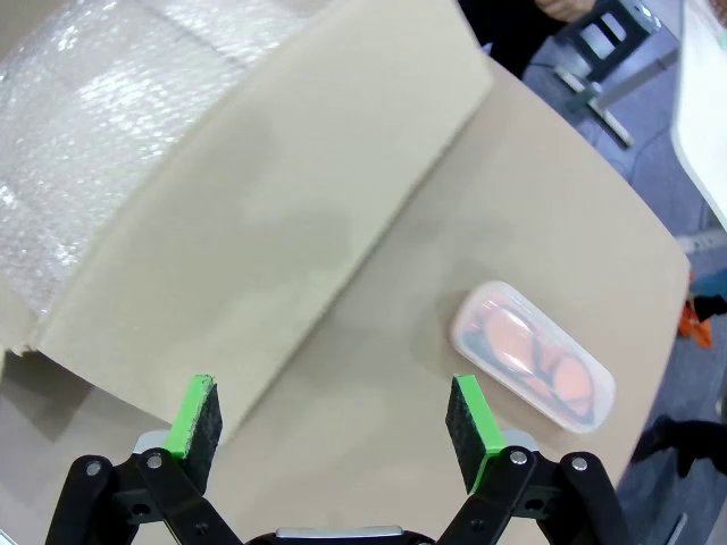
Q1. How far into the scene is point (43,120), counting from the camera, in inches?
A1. 9.1 inches.

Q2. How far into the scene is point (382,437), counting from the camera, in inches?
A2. 10.9 inches.

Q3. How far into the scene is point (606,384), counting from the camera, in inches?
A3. 11.8 inches.

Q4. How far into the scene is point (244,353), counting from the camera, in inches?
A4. 8.7 inches.

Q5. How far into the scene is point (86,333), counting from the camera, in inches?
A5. 6.3 inches.

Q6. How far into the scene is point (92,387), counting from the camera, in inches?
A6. 9.2 inches.

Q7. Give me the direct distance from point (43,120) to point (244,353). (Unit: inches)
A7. 9.7 inches.

